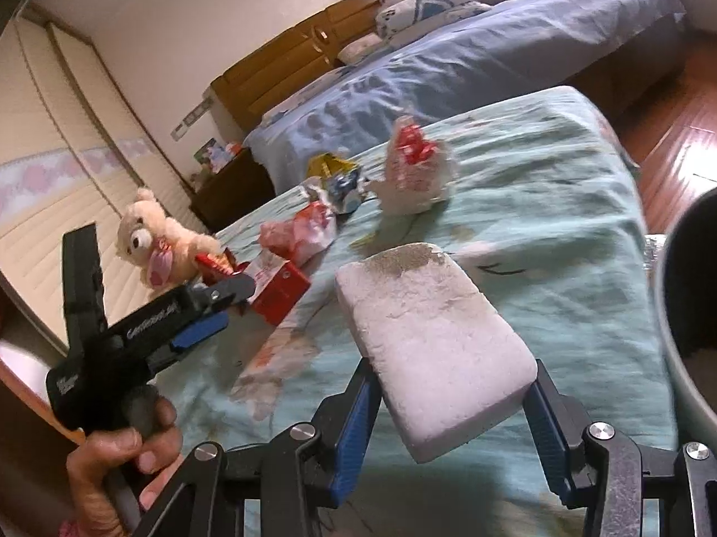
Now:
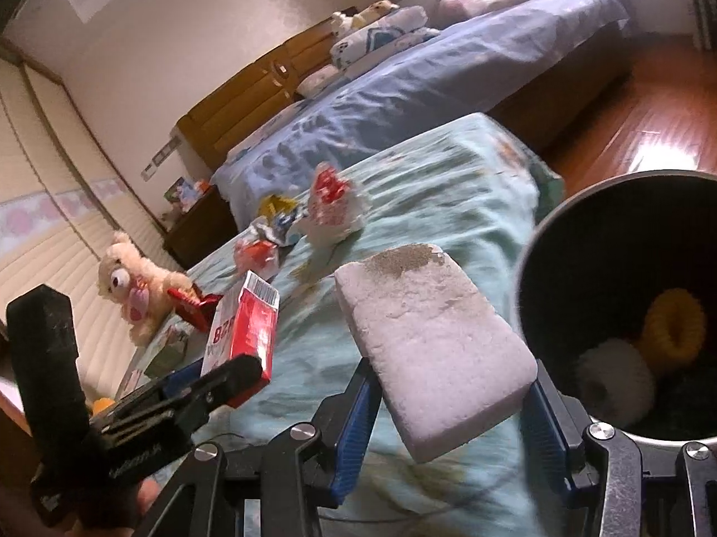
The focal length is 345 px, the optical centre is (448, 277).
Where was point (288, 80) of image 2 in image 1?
[329, 46]
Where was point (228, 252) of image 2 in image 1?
[267, 215]
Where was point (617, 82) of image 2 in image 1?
[670, 75]
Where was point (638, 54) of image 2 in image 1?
[690, 50]
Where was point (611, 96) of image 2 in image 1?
[664, 89]
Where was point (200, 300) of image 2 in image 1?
[234, 269]
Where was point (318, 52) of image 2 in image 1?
[361, 20]
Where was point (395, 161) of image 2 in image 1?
[477, 127]
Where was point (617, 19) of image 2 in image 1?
[673, 12]
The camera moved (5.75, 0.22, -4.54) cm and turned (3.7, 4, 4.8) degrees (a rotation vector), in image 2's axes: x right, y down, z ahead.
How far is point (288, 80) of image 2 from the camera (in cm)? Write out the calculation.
In image 1: (329, 46)
Lens distortion: too large to triangulate
Depth by eye ≈ 214.0 cm
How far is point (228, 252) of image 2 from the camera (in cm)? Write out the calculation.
In image 1: (267, 215)
Lens distortion: too large to triangulate
Depth by eye ≈ 52.8 cm
